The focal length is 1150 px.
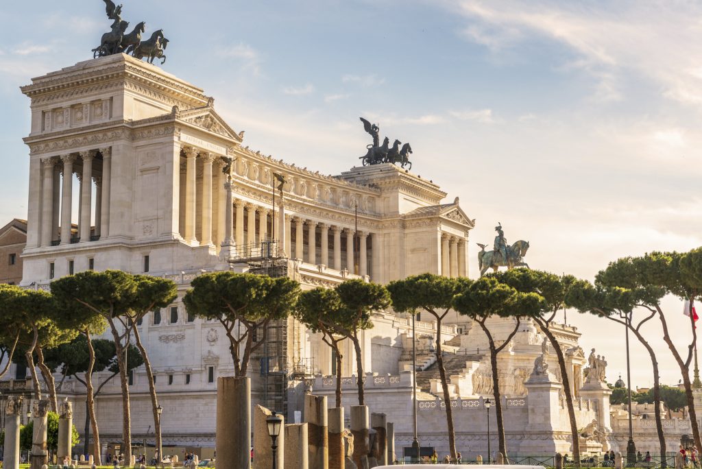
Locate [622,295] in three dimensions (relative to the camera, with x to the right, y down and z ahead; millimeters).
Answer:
(17649, 3939, 74625)

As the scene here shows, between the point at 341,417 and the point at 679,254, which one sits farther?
the point at 679,254

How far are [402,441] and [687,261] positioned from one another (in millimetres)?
23762

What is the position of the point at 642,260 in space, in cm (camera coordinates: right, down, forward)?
(1816, 160, 7156)

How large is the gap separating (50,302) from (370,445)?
3170 centimetres

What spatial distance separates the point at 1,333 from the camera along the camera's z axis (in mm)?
71812

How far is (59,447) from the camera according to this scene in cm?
5422

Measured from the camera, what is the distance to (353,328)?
77938mm

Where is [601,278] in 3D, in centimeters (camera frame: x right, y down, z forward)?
(1621, 282, 7438)

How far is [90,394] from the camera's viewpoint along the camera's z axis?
68250mm

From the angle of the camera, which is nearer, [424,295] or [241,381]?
[241,381]

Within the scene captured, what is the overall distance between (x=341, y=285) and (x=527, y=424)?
51.2ft

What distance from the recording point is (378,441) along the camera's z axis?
154ft

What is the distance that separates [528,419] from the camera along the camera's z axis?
77375mm

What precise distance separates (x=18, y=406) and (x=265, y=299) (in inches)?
1159

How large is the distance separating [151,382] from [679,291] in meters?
32.8

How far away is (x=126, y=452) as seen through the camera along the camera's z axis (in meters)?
63.8

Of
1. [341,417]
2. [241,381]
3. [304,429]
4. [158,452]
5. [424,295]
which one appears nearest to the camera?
[241,381]

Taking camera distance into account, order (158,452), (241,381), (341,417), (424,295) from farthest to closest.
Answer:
1. (424,295)
2. (158,452)
3. (341,417)
4. (241,381)

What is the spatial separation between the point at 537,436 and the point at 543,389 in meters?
3.10

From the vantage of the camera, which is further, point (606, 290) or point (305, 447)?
point (606, 290)

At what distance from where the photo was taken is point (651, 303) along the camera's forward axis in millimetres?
73375

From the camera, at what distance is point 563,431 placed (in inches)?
3034
